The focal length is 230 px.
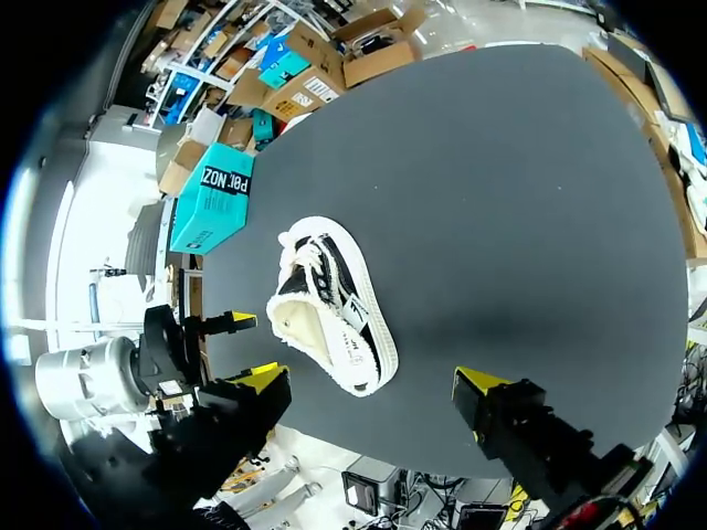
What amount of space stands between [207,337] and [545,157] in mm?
968

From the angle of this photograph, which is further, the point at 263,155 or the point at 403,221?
the point at 263,155

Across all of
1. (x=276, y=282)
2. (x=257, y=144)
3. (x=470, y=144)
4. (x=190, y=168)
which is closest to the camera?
(x=470, y=144)

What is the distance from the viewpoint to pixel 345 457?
1252 mm

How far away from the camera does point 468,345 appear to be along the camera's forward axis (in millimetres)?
240

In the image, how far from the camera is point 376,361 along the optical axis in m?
0.262

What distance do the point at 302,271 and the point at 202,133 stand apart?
1.923 meters

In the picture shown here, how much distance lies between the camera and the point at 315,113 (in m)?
0.423

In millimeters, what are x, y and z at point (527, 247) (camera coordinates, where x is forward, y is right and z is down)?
(210, 175, -37)

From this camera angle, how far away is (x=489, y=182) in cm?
23.4

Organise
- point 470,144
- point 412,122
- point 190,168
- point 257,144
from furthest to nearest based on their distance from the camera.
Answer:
1. point 257,144
2. point 190,168
3. point 412,122
4. point 470,144

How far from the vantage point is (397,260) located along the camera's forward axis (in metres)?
0.295

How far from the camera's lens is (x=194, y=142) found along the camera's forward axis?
1.107m

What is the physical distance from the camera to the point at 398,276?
0.293 m

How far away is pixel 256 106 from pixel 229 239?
1208mm

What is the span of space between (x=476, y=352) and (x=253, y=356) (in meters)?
0.458

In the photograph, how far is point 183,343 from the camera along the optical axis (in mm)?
209

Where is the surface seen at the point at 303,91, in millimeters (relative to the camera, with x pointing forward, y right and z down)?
(1019, -398, -1162)

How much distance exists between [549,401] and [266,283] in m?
0.511

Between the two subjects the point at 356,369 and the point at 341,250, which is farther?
the point at 341,250

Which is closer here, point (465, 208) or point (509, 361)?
point (509, 361)

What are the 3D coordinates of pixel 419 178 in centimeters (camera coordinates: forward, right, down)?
(28.4, 6.8, -13.8)

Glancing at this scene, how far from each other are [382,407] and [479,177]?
0.330m
